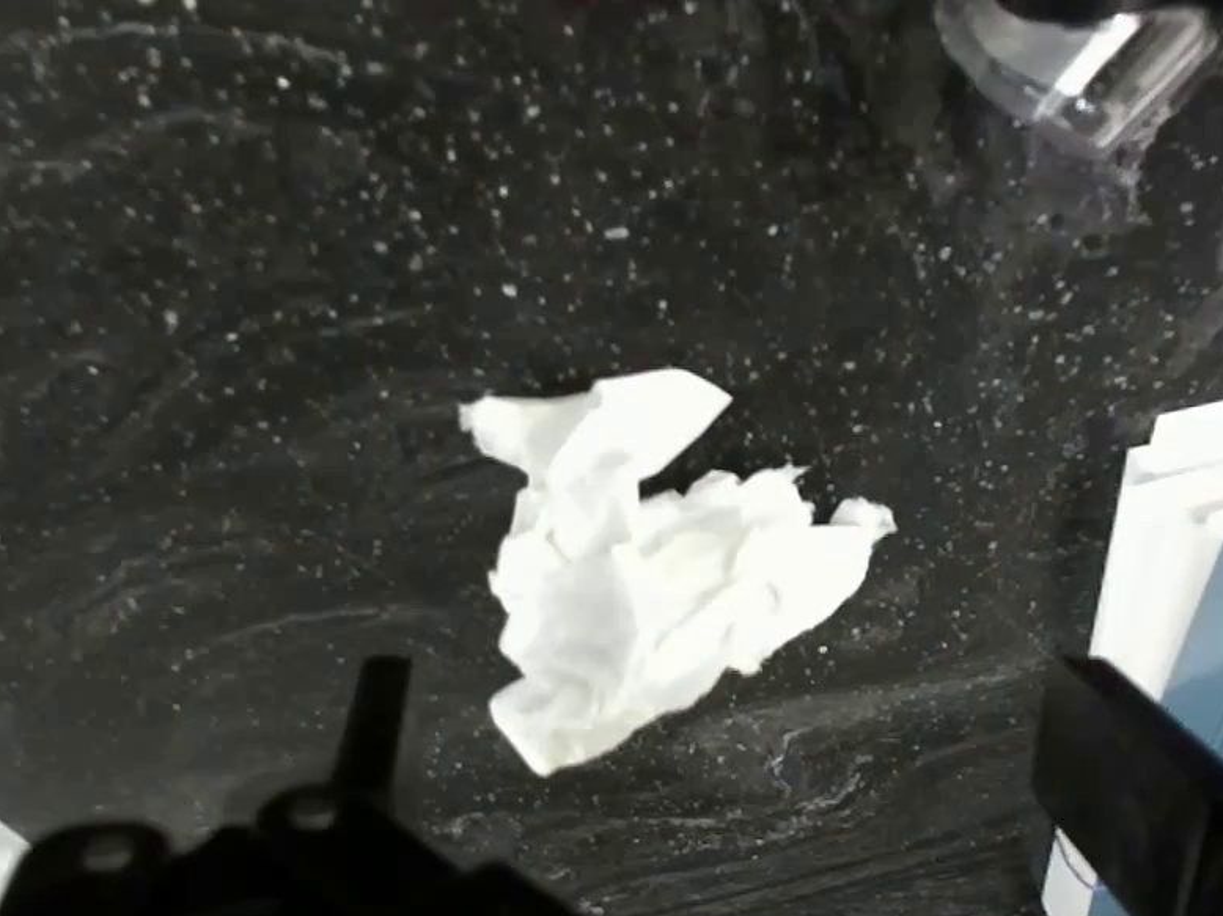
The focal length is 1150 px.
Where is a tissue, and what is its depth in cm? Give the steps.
Pixel: (634, 583)
Edge pixels: (489, 590), (896, 527)
Apparent span = √((896 - 489)² + (590 - 527)²) = 412 px
Real span ≈ 8.8 cm
Depth = focal length · real span / apparent span = 1150 · 8.8 / 412 = 24.6 cm
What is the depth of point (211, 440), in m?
0.211
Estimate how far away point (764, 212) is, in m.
0.184
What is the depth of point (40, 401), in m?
0.201
